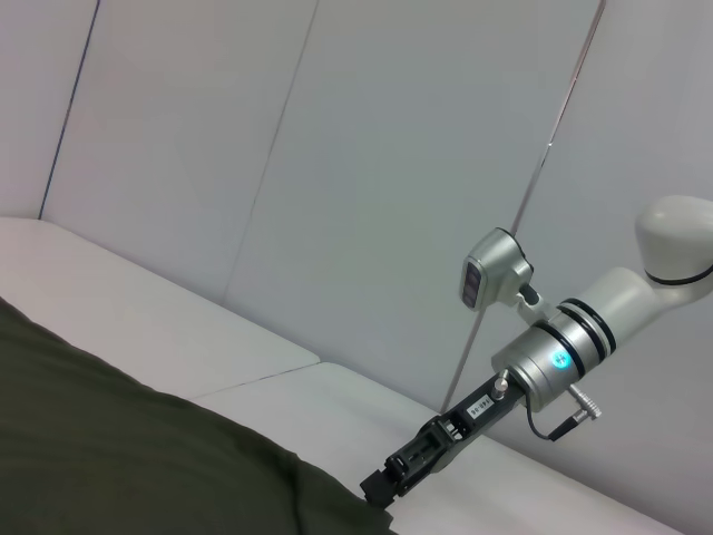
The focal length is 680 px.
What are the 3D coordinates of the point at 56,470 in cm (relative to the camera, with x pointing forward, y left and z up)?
(47.6, 20.3, -13.9)

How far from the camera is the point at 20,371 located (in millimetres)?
594

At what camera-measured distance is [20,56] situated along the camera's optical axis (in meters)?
1.001

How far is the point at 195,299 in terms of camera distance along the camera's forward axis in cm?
102.1

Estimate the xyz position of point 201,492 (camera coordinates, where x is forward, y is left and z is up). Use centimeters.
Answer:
(51.2, 11.1, -16.5)

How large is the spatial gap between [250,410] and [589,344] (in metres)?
0.336

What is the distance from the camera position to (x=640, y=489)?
0.817 m

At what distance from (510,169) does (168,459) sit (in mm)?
553

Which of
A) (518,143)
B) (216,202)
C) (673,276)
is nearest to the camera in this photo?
(673,276)

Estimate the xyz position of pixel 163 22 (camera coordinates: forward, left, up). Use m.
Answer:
(1.061, 0.287, 0.385)

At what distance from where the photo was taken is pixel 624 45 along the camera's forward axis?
813mm

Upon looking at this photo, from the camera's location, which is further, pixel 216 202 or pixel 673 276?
pixel 216 202

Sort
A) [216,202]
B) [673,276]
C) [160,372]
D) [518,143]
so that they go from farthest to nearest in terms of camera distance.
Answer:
[216,202] → [518,143] → [160,372] → [673,276]

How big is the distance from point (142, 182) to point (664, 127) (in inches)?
29.68

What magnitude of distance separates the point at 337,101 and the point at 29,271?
466 millimetres

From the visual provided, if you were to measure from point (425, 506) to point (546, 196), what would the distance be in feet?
1.387

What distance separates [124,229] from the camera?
110.2 centimetres

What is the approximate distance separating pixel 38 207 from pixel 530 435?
0.853 m

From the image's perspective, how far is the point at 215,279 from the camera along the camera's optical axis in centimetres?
104.1

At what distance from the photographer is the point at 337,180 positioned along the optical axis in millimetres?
961

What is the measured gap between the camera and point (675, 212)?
0.572 metres

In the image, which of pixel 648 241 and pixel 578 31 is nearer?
pixel 648 241

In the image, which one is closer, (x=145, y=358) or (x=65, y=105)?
(x=145, y=358)
